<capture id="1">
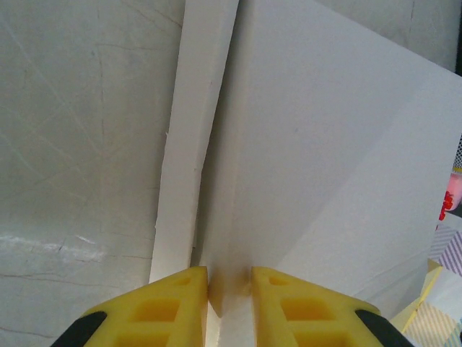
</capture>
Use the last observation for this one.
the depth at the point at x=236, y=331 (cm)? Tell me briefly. 9.8 cm, roughly.
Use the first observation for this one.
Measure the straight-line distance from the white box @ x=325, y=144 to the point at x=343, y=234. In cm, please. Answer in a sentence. It comes to 5.2 cm.
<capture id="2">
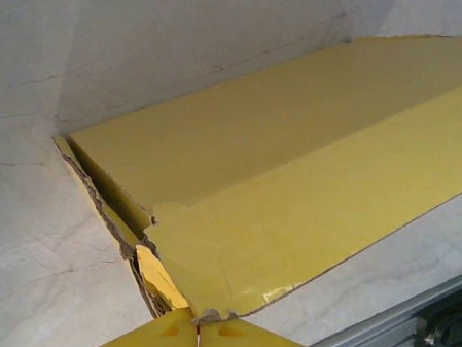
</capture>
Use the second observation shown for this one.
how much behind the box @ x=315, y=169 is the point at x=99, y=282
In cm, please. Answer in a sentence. I'd say 11.4 cm.
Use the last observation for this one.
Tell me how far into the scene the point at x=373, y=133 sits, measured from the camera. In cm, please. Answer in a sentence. The camera is 14.1 cm from the point at x=373, y=133.
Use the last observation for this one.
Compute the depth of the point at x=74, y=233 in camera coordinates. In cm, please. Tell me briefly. Close to 22.3 cm.
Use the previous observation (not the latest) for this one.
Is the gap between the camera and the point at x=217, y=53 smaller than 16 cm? Yes.
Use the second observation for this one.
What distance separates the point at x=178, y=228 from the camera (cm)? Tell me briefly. Roughly 10.8 cm from the viewpoint.
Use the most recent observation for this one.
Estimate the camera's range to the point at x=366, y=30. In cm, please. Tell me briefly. Looks like 28.8 cm.
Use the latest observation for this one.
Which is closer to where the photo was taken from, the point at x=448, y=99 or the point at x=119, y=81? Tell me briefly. Looks like the point at x=448, y=99.
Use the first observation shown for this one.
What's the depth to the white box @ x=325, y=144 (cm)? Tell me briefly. Around 11.2 cm.
